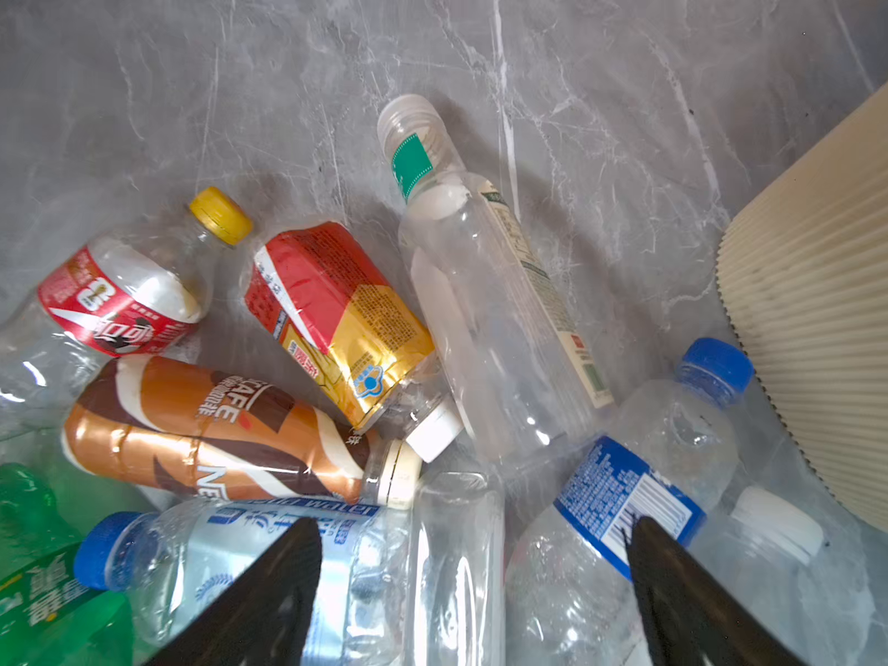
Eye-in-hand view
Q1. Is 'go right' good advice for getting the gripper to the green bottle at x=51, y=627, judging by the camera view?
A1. no

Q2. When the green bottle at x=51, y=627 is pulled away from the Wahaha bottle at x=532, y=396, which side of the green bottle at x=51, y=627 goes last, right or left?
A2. right

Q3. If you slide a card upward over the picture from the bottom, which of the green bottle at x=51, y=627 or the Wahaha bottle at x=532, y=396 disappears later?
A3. the Wahaha bottle

